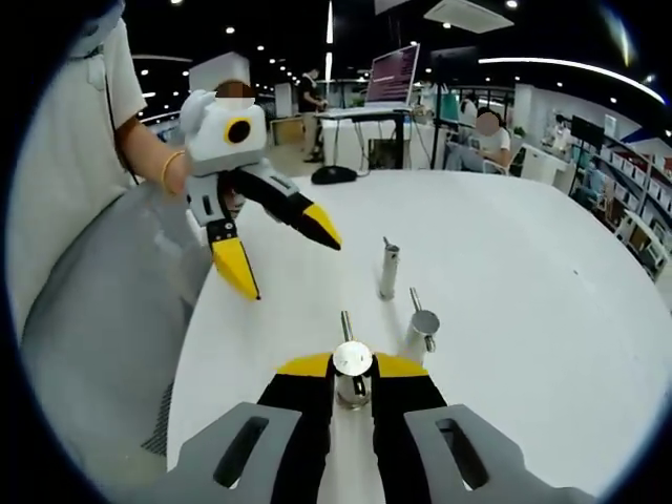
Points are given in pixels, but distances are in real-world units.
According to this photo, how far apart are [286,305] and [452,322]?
0.568 feet

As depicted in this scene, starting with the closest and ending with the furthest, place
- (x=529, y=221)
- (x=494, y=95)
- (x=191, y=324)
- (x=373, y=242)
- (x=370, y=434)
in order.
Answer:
(x=370, y=434) → (x=191, y=324) → (x=373, y=242) → (x=529, y=221) → (x=494, y=95)

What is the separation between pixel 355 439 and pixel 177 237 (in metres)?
0.328

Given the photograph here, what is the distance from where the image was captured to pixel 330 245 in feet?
0.639

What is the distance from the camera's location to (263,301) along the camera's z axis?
22.9cm

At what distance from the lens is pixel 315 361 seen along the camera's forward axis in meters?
0.095

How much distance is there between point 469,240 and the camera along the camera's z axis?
1.017 feet

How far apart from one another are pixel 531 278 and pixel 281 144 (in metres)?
5.523

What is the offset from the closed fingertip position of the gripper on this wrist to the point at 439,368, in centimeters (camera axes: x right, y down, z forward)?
(7.6, 3.5, 3.8)

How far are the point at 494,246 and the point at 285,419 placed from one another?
14.02 inches

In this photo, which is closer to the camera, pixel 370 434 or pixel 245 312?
pixel 370 434

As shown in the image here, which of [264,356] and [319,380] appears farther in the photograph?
[264,356]

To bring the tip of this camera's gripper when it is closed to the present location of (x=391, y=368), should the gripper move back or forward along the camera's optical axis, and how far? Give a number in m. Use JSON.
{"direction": "back", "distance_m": 0.034}

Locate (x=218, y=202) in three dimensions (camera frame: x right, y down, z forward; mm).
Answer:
(-107, -45, 160)

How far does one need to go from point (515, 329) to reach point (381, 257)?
18.8 centimetres

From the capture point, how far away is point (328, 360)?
9.7 centimetres

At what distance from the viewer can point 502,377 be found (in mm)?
143

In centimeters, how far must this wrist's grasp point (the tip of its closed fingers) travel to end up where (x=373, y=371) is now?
3.3

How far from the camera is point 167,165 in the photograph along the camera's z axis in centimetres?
18.0

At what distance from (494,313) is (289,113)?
563.9 centimetres

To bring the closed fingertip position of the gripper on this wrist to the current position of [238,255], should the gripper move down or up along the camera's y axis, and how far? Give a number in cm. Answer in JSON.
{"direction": "up", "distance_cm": 6.2}

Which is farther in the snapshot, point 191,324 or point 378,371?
point 191,324

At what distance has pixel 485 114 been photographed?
141.2 centimetres

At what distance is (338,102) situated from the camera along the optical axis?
420.1cm

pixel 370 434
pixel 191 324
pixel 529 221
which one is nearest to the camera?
pixel 370 434

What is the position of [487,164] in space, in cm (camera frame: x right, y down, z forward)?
(126.4, -82.9, 159.1)

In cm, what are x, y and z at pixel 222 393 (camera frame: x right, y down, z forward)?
(-10.9, 11.9, 14.4)
